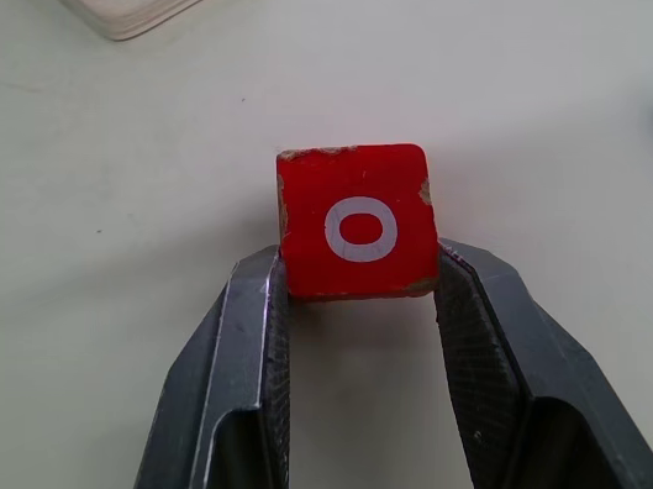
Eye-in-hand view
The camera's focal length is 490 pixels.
farther object (the spot at pixel (372,220) | the spot at pixel (222,304)): spot at pixel (372,220)
lens-to-spot at pixel (62,145) distance (centimeters): 12.0
depth reading for the spot at pixel (87,230) (centimeters): 11.2
the spot at pixel (26,200) distance from lens (centimeters): 11.3
range the spot at pixel (338,325) to the spot at pixel (222,304) (centimeters): 4.1
range to the spot at pixel (338,325) (centimeters): 10.9
the spot at pixel (256,108) z distance from camera (centimeters): 12.9
